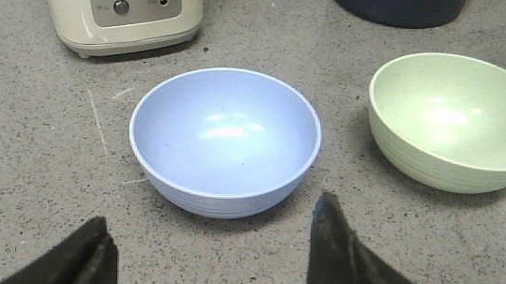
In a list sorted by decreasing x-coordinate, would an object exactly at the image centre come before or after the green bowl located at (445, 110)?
after

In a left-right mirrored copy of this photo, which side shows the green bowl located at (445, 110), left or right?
left

